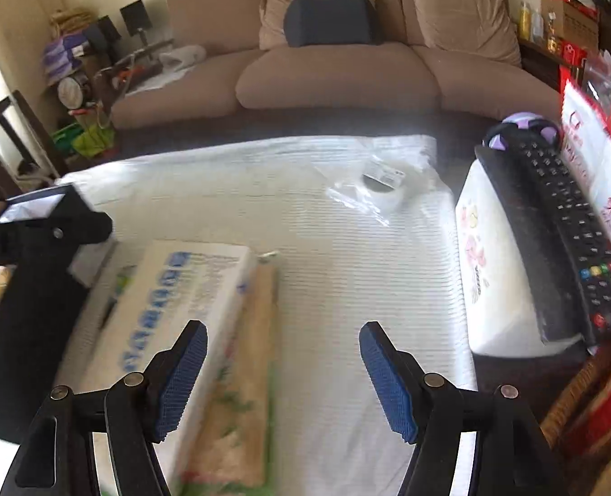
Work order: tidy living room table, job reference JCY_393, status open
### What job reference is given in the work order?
JCY_393

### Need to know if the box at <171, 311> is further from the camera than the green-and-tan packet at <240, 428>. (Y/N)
Y

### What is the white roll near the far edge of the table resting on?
The white roll is on the pale ribbed covering of the table.

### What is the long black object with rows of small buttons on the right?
A remote control

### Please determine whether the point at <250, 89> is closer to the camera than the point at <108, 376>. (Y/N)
N

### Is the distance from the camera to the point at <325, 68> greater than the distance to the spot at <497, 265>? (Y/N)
Y

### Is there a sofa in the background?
Yes, there is.

